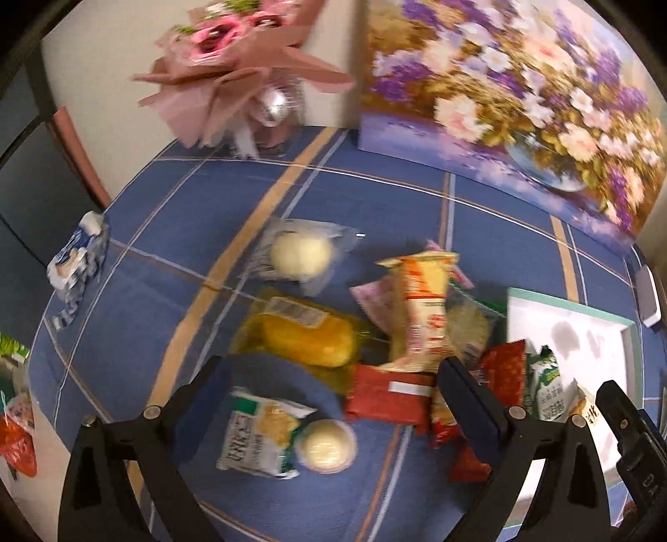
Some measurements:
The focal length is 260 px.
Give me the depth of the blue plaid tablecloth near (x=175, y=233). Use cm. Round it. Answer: 31 centimetres
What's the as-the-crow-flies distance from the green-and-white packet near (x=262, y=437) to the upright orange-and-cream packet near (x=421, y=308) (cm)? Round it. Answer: 15 centimetres
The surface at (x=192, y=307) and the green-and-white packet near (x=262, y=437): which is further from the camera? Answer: the surface at (x=192, y=307)
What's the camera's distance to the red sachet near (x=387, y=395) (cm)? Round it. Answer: 18 centimetres
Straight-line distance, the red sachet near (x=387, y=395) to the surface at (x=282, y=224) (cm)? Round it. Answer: 18 centimetres
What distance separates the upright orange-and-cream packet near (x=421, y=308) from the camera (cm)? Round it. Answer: 17 centimetres
